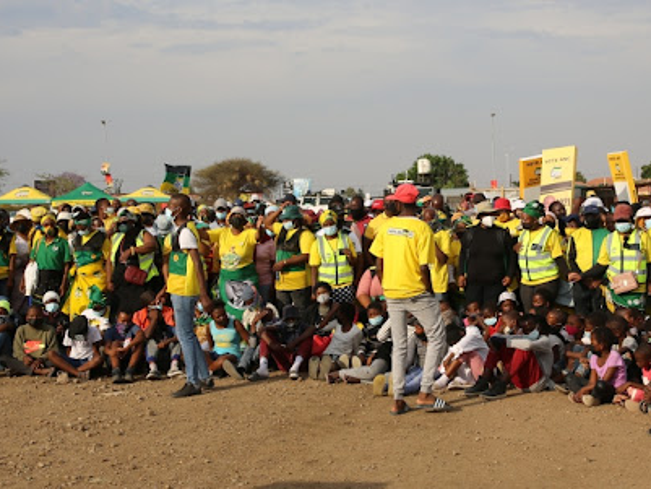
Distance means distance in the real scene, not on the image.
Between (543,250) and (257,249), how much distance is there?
3360 millimetres

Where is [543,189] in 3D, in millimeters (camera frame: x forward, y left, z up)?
(16619, -3692, 939)

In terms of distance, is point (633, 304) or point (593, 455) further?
point (633, 304)

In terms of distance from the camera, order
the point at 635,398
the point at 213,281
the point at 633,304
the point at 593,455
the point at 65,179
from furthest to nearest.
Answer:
the point at 65,179, the point at 213,281, the point at 633,304, the point at 635,398, the point at 593,455

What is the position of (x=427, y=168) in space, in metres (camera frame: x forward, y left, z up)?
(33.64, -3.48, 2.60)

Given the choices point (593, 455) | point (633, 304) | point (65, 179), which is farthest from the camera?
point (65, 179)

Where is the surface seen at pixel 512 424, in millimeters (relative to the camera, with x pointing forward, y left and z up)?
(7939, -1510, -1460)

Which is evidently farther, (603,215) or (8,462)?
(603,215)

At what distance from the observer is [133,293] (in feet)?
38.3

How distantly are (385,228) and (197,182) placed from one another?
187ft

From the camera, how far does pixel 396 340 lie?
849 centimetres

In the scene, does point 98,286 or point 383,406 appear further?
point 98,286

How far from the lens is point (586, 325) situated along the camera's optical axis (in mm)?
9182

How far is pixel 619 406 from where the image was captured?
835 centimetres

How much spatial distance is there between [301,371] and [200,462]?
3.59 m

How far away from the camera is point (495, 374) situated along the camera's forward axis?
9457 millimetres

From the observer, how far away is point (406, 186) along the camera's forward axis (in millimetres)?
8386

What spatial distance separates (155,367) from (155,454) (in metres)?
3.49

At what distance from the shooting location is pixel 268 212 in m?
12.8

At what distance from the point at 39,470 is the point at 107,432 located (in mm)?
1127

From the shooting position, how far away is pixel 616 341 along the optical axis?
8967 millimetres

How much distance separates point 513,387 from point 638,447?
2.56m

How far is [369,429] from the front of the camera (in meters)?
7.99
